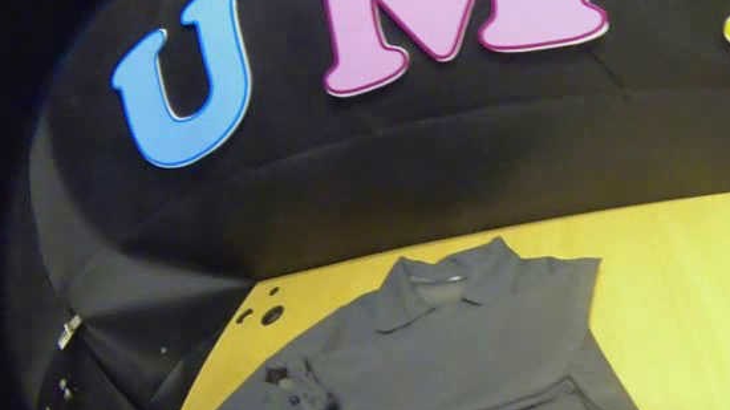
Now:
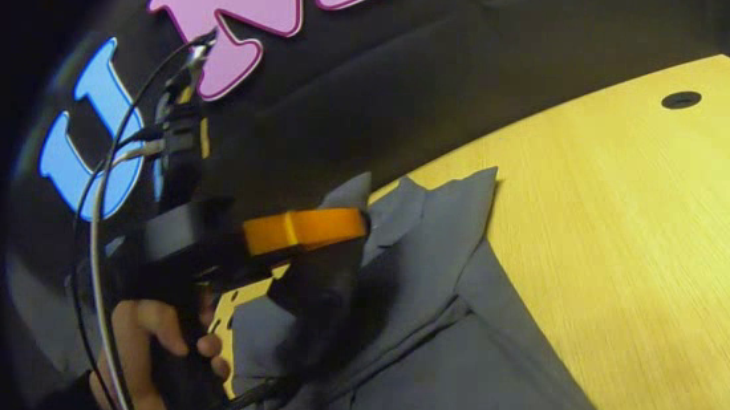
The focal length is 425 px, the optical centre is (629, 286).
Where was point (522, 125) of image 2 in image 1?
[615, 214]
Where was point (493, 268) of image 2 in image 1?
[598, 356]
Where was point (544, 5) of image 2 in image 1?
[674, 112]
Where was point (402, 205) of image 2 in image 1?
[496, 266]
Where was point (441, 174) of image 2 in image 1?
[532, 244]
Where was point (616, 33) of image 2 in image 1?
[722, 150]
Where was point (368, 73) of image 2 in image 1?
[497, 128]
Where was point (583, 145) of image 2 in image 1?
[677, 250]
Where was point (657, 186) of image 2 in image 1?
out of view
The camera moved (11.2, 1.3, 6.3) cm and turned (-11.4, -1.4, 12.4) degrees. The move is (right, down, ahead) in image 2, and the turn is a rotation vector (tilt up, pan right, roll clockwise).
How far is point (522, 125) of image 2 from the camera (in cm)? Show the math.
Match in image 1: (615, 214)
Lens distortion: too large to triangulate
Estimated depth ≈ 60.0 cm
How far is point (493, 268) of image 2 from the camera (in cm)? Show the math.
Match in image 1: (598, 356)
Lens distortion: too large to triangulate
Estimated depth ≈ 37.4 cm
